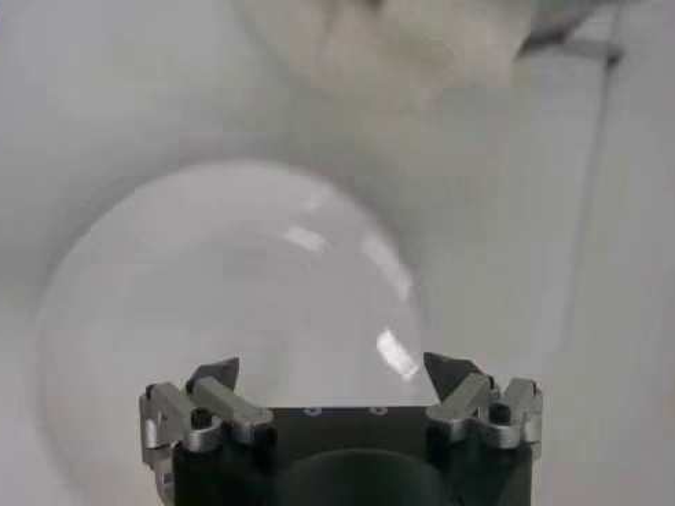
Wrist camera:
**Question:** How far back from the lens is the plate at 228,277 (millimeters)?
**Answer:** 365 mm

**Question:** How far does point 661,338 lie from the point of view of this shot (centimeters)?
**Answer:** 45.0 cm

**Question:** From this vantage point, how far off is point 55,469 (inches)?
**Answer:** 12.1 in

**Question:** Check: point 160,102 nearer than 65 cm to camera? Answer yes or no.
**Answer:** yes

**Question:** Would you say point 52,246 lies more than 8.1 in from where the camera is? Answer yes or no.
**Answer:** yes

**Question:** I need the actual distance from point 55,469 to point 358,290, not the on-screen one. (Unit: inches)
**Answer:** 10.6 in

